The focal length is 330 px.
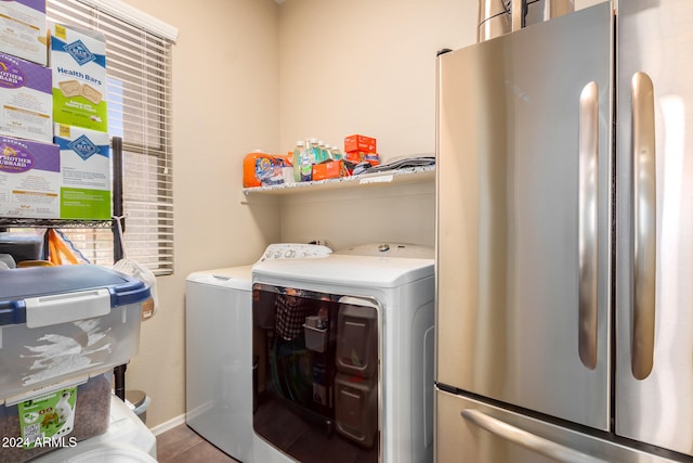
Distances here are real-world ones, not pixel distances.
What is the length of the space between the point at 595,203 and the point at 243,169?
2.04 m

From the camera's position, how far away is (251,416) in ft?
5.41

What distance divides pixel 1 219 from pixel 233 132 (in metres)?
1.58

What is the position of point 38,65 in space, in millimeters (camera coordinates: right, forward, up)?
(-813, 883, 437)

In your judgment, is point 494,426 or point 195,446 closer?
point 494,426

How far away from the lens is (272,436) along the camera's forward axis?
5.05 ft

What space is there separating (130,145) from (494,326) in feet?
6.59

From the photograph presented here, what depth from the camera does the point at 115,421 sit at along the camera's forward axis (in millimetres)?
929

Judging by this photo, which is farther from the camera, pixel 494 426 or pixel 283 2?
pixel 283 2

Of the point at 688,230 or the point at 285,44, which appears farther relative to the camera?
the point at 285,44

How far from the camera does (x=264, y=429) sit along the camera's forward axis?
5.14 feet

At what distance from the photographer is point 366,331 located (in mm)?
1243

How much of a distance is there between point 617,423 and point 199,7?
9.13 feet

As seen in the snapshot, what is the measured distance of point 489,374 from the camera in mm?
1060

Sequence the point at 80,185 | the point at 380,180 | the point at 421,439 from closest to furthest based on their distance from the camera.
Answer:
1. the point at 80,185
2. the point at 421,439
3. the point at 380,180

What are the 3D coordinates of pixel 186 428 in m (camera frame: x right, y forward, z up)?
(-0.96, 2.00, -1.18)

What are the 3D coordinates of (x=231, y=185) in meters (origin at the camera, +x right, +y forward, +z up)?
(-0.79, 2.28, 0.31)

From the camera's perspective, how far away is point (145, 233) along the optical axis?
1915 millimetres

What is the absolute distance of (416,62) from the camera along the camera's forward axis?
77.5 inches

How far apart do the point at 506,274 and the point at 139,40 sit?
86.7 inches

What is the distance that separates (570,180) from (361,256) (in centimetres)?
121

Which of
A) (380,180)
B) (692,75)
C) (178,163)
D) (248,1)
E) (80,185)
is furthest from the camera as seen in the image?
(248,1)

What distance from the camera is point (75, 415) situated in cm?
83
